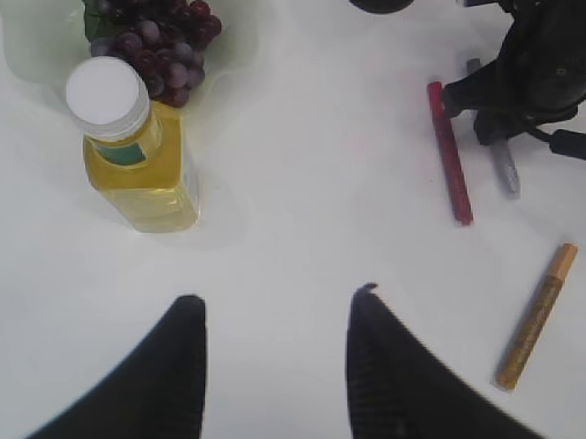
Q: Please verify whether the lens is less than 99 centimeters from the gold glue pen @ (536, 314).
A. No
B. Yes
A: B
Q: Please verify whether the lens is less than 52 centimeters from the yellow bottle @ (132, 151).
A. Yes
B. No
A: A
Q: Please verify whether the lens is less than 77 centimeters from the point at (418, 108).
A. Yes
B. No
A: A
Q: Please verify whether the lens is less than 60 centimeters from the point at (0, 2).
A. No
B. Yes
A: B
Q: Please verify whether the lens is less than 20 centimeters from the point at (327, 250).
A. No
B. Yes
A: A
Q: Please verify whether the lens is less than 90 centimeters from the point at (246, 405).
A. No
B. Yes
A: B
